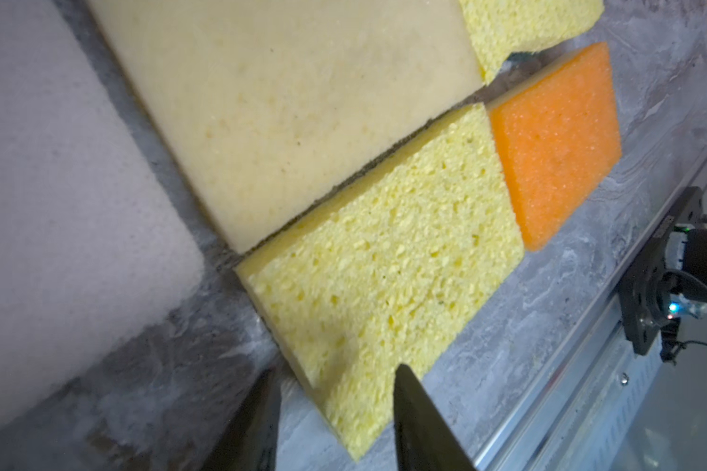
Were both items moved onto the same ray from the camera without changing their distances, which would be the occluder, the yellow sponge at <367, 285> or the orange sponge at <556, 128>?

The yellow sponge

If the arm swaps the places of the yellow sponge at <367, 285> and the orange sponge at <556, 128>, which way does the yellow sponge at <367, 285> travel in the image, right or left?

Right

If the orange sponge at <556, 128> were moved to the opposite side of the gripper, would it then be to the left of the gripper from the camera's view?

Yes

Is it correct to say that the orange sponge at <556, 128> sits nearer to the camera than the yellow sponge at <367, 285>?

No

